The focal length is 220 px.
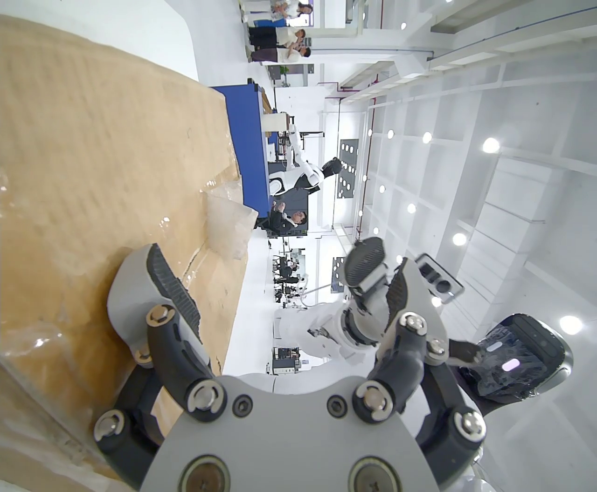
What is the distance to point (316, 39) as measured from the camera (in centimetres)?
477.1

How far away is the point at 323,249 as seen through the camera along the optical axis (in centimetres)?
770.9

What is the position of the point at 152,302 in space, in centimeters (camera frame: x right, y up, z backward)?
(-5.2, -1.9, -8.2)

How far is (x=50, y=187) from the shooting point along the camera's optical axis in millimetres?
62

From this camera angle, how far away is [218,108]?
24.0 centimetres

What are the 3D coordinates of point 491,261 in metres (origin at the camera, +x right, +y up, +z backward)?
(3.890, -0.170, -4.140)

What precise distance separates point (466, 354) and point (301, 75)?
8.43 meters

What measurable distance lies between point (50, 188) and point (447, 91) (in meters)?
6.63

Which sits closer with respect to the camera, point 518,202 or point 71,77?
point 71,77

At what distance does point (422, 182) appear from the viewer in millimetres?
5492

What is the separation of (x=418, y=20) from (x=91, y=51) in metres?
6.84

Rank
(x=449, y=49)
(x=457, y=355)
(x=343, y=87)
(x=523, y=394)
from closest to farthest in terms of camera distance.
(x=457, y=355) < (x=523, y=394) < (x=449, y=49) < (x=343, y=87)

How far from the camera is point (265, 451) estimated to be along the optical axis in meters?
0.05

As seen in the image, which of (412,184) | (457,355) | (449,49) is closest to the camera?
(457,355)

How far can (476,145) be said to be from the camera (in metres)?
4.14

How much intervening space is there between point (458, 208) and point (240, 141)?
17.375 ft

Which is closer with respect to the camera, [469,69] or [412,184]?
[469,69]

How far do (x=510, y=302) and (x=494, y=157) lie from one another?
108.95 inches

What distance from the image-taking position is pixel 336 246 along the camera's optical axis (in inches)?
302.97

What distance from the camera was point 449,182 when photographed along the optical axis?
15.472ft

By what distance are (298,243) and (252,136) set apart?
6706mm

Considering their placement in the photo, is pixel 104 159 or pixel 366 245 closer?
pixel 104 159

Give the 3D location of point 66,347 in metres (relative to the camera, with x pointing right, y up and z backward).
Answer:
(-0.070, -0.030, -0.065)
